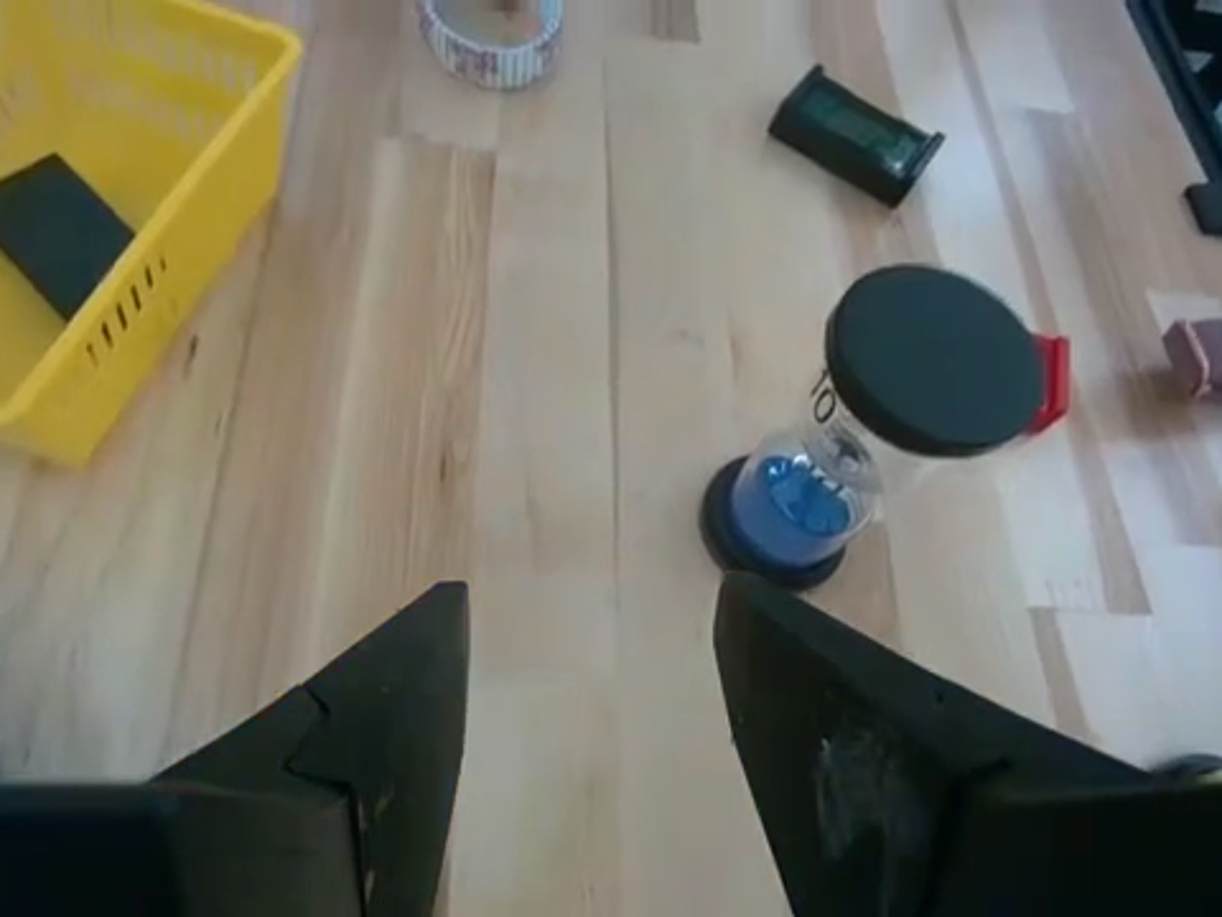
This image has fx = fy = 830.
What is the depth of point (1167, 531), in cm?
28.0
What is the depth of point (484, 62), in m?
0.328
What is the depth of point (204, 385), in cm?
26.2
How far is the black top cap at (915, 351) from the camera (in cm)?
16.8
